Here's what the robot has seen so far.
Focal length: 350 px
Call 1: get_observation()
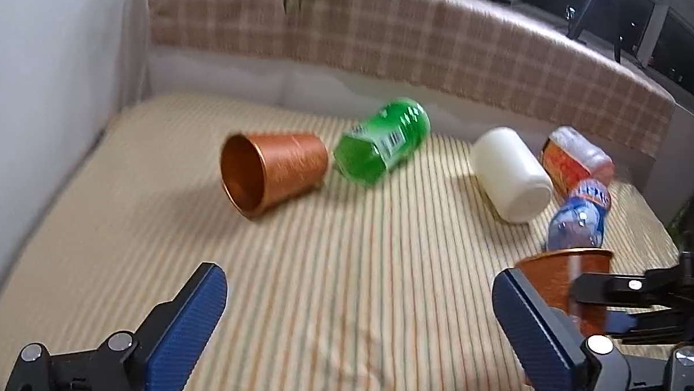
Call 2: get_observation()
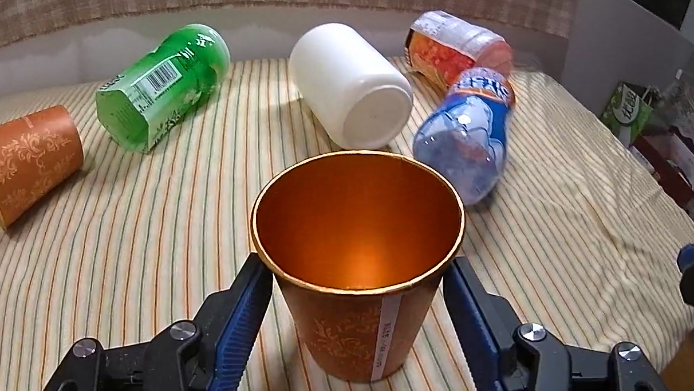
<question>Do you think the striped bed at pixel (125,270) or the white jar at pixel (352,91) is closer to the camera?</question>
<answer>the striped bed</answer>
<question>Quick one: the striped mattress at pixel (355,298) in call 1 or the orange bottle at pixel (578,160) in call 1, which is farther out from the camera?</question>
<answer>the orange bottle</answer>
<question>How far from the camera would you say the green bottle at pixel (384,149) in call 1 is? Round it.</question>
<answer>around 35 centimetres</answer>
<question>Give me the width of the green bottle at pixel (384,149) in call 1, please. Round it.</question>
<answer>around 6 centimetres</answer>
